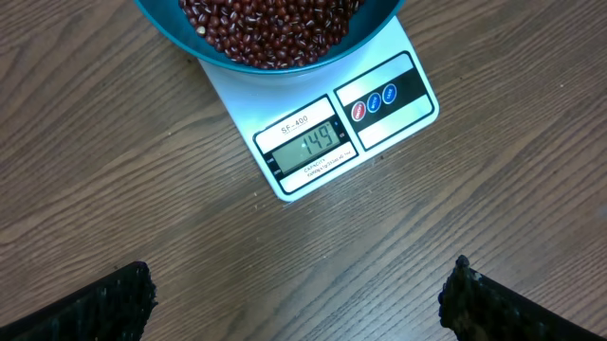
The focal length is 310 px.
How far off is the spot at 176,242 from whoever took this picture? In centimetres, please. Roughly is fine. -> approximately 26 cm
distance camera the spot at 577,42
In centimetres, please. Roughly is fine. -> approximately 27 cm
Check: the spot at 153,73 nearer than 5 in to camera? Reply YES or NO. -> NO
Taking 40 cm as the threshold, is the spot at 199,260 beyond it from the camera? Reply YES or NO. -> NO
